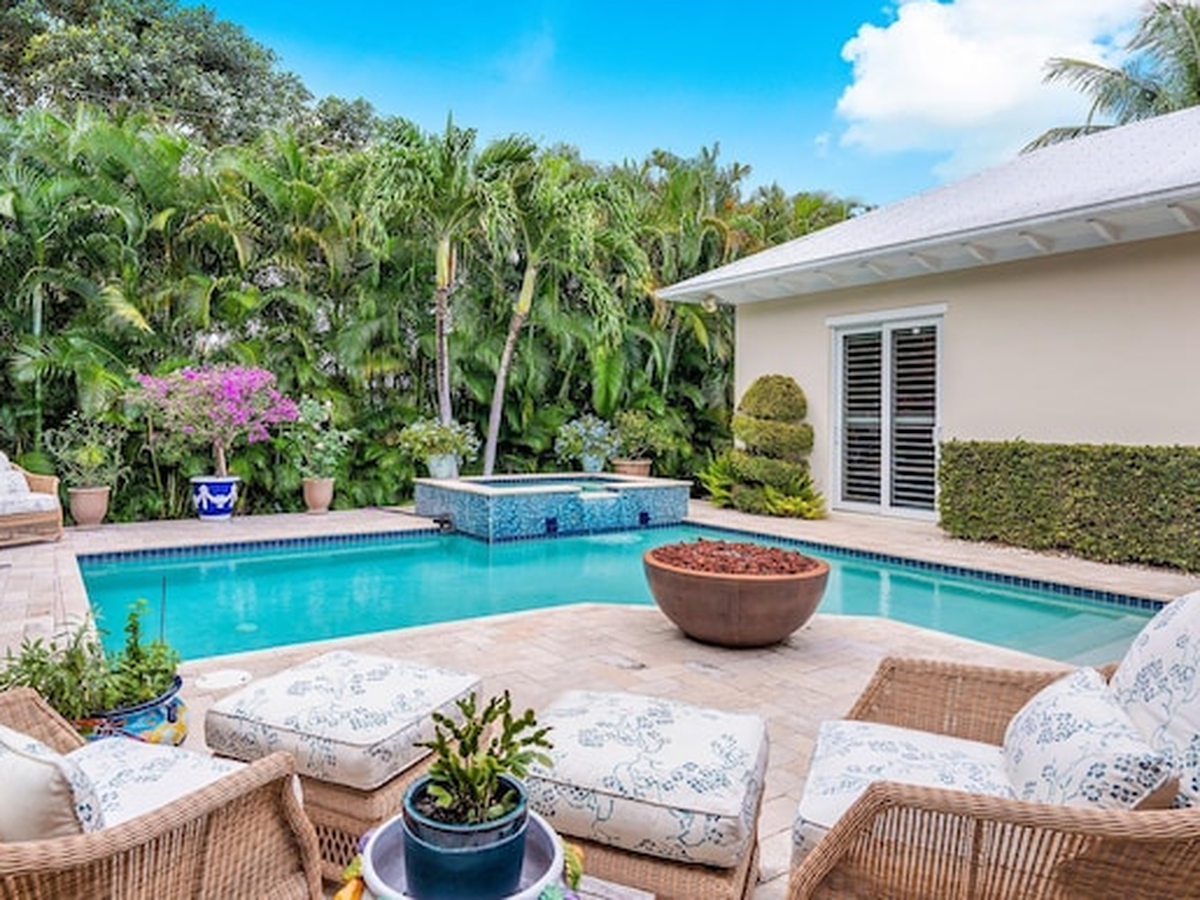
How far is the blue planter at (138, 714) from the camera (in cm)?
296.7
